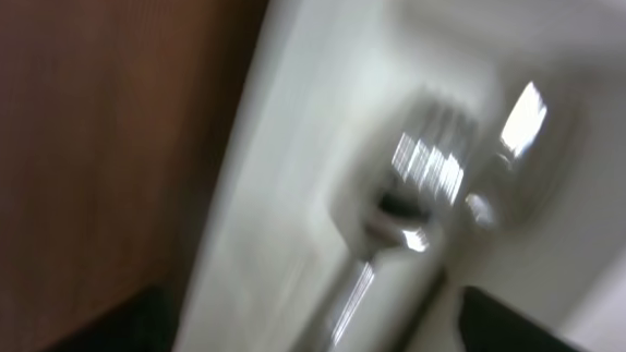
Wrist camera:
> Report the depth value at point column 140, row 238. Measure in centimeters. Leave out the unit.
19.4
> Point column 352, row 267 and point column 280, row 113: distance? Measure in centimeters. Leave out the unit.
7.9
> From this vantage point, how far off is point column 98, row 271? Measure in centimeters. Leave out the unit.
20.9
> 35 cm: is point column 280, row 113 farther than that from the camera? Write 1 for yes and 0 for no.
0
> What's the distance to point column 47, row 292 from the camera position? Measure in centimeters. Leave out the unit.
22.6
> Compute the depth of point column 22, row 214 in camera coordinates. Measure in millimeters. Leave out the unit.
210
